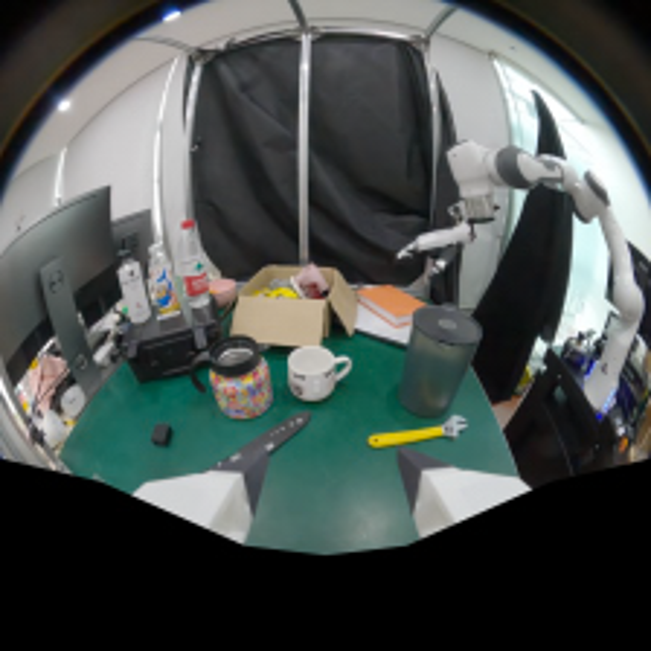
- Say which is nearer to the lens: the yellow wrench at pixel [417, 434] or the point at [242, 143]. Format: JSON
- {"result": "yellow wrench at pixel [417, 434]"}
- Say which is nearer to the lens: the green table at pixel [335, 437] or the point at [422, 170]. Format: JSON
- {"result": "green table at pixel [335, 437]"}
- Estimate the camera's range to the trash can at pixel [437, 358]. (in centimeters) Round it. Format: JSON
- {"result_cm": 37}
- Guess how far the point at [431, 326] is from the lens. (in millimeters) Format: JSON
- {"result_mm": 391}
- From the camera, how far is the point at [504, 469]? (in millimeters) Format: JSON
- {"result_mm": 313}
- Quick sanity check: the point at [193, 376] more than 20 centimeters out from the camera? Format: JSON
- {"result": true}
